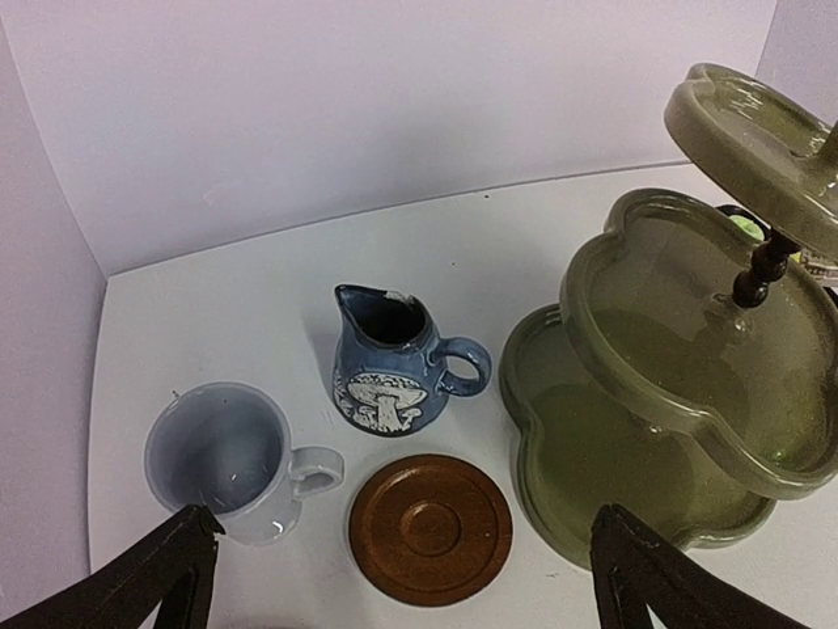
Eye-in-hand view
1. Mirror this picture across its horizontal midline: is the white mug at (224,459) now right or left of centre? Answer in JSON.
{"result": "left"}
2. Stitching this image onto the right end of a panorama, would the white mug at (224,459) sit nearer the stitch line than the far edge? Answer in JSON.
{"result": "yes"}
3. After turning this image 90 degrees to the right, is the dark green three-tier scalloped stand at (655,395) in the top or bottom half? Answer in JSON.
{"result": "bottom"}
